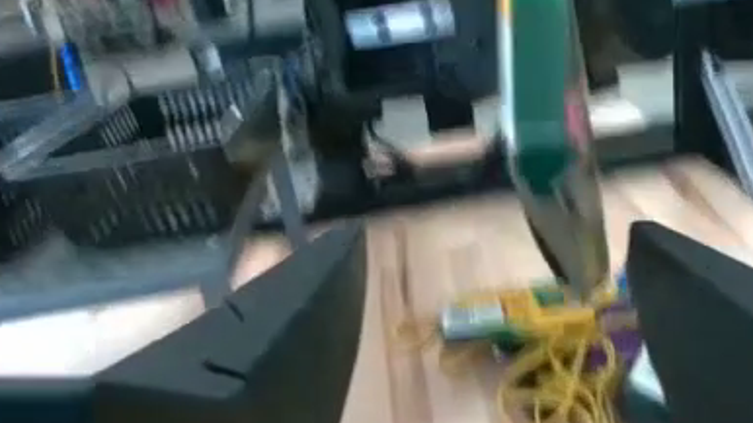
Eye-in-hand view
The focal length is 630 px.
Query: Can you tell me the distance from the gripper's fingers to the basket at <151, 178> (inches)?
Result: Roughly 9.7 inches
